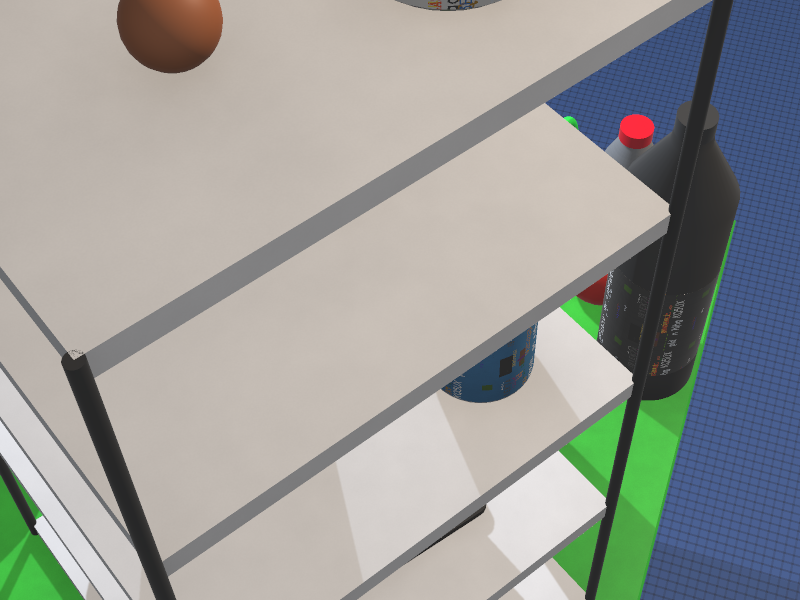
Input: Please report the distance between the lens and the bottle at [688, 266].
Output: That's 102.2 cm.
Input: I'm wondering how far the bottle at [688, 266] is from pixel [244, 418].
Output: approx 51.5 cm
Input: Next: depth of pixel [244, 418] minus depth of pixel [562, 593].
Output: I'd say -44.6 cm.
